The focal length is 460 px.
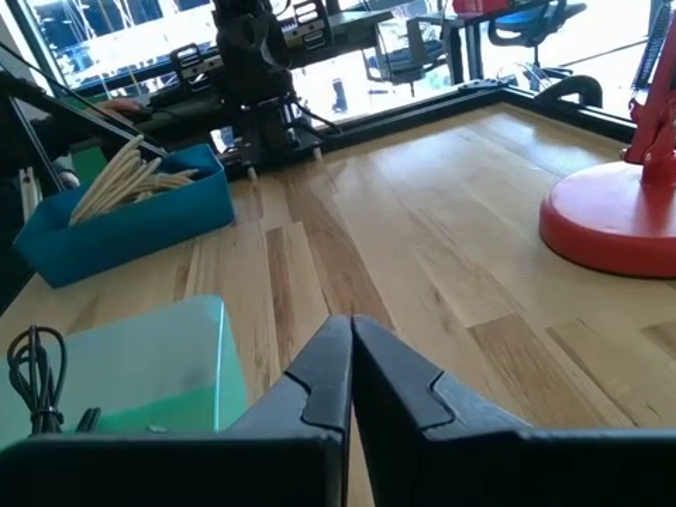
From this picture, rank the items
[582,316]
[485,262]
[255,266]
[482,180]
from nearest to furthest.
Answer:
1. [582,316]
2. [485,262]
3. [255,266]
4. [482,180]

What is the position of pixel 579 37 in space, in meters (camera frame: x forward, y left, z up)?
(3.470, -1.788, 1.607)

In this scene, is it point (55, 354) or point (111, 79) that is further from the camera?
point (111, 79)

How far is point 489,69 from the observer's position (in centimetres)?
342.4

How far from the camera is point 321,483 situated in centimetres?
3.5

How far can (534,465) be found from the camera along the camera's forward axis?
3.6 centimetres

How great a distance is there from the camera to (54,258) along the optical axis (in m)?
0.497

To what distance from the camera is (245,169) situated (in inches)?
27.81

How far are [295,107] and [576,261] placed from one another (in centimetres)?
51.6

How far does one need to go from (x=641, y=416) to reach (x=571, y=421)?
33mm

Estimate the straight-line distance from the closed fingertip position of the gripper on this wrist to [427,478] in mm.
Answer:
53

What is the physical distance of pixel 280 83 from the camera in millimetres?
659

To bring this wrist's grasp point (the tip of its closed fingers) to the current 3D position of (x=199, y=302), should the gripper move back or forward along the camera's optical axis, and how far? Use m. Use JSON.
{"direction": "forward", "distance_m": 0.185}

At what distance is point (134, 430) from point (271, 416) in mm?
287

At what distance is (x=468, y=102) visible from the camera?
0.731 meters

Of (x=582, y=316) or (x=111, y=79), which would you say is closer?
(x=582, y=316)

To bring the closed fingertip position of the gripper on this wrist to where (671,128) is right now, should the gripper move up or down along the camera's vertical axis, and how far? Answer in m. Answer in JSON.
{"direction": "up", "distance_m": 0.106}

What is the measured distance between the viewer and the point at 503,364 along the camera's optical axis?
0.923 ft

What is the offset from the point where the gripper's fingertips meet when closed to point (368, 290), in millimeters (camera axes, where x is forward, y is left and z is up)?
(267, -20, -12)

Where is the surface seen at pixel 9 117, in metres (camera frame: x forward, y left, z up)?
(0.603, 0.458, 0.189)

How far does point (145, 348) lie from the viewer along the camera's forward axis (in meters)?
0.302

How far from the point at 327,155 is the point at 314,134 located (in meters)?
0.051

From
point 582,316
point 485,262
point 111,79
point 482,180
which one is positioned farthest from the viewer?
point 111,79

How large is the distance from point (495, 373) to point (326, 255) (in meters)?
0.209

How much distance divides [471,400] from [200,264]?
1.481 feet

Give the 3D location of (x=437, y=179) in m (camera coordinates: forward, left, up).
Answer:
(0.537, -0.114, 0.086)

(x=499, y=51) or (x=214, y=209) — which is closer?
(x=214, y=209)
